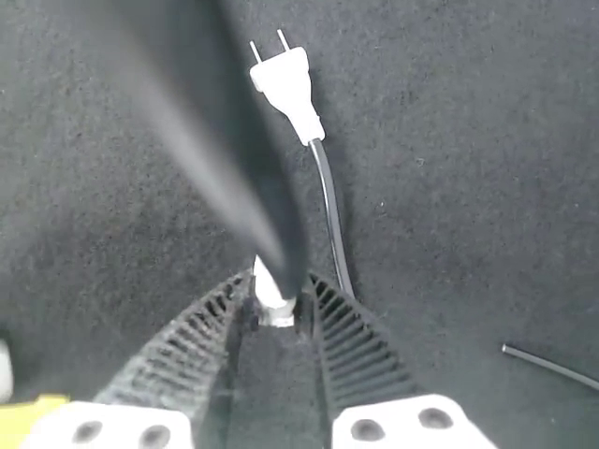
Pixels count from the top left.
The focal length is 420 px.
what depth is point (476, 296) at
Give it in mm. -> 171 millimeters
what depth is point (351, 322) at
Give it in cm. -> 10.2 centimeters
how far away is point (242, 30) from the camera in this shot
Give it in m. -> 0.180 meters
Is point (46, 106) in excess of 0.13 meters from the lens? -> yes
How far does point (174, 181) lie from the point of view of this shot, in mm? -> 181 millimeters
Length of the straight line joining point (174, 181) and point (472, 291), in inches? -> 5.1 inches
